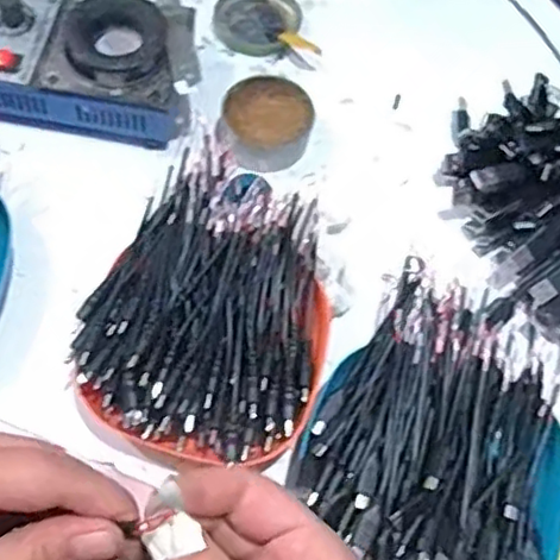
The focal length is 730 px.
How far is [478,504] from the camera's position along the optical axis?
1.264 ft

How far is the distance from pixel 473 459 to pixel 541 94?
276 mm

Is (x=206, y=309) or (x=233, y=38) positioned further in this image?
(x=233, y=38)

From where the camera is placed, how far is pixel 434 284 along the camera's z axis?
432mm

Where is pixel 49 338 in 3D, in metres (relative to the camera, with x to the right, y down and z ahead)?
(-0.142, 0.036, 0.433)

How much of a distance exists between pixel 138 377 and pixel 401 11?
0.382 m

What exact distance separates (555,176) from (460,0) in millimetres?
195

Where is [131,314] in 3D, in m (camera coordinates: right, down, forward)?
(-0.082, 0.019, 0.395)

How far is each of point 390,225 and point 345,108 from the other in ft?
0.340

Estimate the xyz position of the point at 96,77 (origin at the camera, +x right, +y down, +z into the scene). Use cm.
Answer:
(-12.3, -13.5, 48.1)

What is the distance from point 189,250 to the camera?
417mm

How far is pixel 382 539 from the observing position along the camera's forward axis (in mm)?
369

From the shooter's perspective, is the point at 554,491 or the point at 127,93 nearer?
the point at 554,491

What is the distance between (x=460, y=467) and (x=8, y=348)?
268mm

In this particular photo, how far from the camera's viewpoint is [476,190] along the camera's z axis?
49.0 cm

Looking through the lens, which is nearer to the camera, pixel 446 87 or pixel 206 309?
pixel 206 309

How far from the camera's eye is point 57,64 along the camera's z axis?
484 millimetres

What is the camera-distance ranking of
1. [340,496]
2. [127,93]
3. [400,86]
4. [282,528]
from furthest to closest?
[400,86]
[127,93]
[340,496]
[282,528]

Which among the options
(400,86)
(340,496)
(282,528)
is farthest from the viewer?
(400,86)

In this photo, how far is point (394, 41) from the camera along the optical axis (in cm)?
57.8

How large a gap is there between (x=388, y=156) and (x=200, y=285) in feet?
0.629

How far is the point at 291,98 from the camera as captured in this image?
20.47 inches

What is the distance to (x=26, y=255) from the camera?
45.3cm
